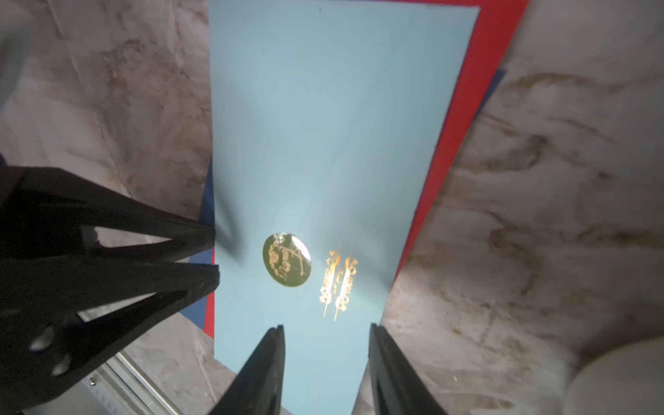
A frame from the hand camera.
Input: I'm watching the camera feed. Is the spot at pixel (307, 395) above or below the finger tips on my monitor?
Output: below
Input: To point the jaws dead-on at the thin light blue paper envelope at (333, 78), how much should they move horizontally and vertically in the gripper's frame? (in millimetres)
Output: right: 2 / up: 89
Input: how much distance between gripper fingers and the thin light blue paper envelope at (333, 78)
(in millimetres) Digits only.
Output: 102
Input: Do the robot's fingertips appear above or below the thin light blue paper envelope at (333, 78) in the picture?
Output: below
